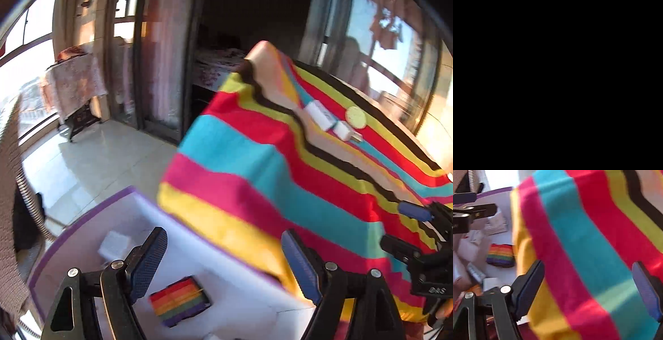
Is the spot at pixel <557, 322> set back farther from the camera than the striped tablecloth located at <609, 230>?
Nope

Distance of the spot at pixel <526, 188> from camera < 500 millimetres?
Yep

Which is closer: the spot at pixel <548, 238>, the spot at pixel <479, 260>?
The spot at pixel <548, 238>

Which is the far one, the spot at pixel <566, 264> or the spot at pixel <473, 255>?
The spot at pixel <473, 255>

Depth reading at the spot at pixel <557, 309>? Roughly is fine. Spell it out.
One hundred forty-nine millimetres

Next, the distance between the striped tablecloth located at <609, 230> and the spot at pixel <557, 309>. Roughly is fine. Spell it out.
One hundred thirty-seven millimetres

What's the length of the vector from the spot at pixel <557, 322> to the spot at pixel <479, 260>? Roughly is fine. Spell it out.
Three hundred one millimetres

